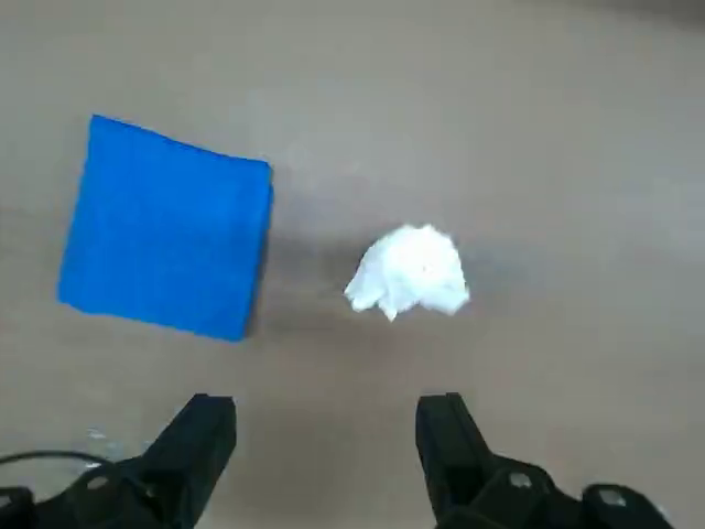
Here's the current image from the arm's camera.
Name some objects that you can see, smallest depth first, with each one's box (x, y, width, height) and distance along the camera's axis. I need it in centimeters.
- blue folded cloth: [57, 116, 216, 225]; 41.4 cm
- white crumpled tissue: [345, 225, 125, 96]; 43.1 cm

